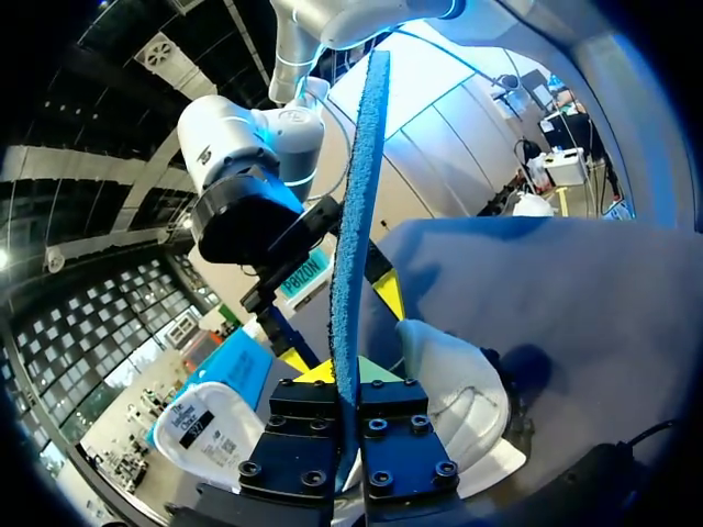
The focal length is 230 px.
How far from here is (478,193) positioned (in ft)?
6.699

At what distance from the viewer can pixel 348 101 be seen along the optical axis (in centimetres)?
156.1

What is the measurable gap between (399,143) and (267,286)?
6.869ft

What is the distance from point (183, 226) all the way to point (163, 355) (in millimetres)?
4168

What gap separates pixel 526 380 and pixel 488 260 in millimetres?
207

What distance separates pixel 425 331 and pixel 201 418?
0.157 metres

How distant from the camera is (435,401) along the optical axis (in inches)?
3.29

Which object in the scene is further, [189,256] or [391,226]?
[189,256]

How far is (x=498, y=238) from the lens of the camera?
317 millimetres

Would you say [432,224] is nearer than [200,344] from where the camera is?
Yes

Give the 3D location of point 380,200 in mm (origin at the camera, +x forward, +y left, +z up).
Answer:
(2003, -276, 613)

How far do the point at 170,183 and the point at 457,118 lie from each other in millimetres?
7078

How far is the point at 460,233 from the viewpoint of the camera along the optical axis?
437mm

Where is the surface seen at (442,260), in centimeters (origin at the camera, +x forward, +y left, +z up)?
(41.0, -17.2, 1.5)

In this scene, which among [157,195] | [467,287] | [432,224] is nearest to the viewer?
[467,287]

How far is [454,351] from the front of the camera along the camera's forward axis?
94 mm

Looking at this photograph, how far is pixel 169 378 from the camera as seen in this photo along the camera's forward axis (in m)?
4.590

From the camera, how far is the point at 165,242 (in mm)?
6185

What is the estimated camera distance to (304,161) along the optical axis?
1.020ft

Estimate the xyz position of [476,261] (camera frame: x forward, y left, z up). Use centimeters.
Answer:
(32.0, -19.4, 1.1)

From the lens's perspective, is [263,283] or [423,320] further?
[423,320]

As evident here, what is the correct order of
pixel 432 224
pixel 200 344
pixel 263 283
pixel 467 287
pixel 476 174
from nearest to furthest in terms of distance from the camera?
pixel 263 283 < pixel 467 287 < pixel 432 224 < pixel 476 174 < pixel 200 344

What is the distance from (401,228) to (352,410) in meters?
0.809
